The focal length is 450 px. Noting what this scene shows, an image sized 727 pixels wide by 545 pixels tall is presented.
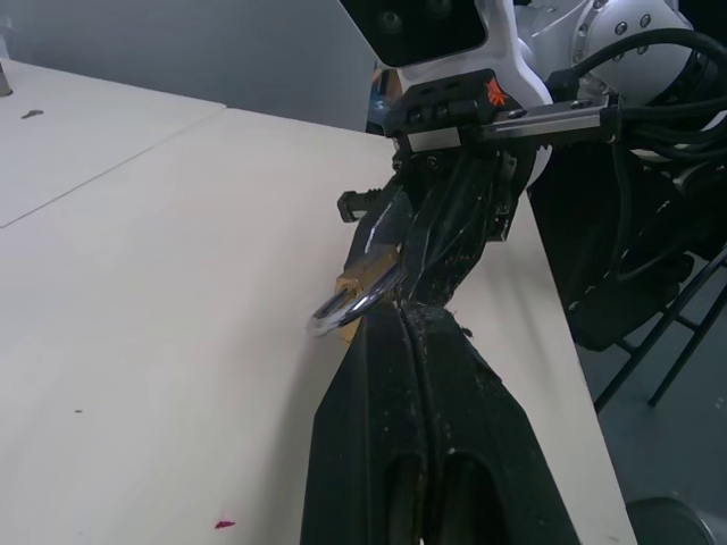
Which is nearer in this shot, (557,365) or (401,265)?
(401,265)

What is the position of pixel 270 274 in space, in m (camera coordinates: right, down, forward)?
(-0.058, 0.000, 0.282)

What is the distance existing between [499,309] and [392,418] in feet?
0.816

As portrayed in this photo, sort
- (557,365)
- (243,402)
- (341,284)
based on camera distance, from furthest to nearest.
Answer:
1. (557,365)
2. (243,402)
3. (341,284)

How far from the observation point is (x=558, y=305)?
310mm

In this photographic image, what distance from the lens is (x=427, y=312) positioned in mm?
84

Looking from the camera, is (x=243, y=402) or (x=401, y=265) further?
(x=243, y=402)

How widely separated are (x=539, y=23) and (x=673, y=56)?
65 mm

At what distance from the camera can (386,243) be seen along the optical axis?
0.411ft

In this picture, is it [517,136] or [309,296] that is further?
[309,296]

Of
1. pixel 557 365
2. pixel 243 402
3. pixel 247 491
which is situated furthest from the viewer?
pixel 557 365

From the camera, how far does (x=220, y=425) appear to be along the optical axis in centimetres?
19.2

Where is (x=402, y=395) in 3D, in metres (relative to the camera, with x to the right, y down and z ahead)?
(0.006, 0.017, 0.064)

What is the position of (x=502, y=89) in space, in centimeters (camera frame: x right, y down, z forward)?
(4.7, -6.3, 15.2)

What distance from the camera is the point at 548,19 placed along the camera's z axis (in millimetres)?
224

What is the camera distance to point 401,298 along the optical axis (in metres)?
0.108

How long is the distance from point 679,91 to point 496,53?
0.458ft

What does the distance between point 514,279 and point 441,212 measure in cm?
21.8

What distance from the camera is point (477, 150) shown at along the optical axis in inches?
5.72

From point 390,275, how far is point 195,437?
0.126m

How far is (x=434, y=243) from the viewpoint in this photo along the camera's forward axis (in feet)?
0.388

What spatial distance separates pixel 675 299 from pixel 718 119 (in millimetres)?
885

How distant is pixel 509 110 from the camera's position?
0.145 meters
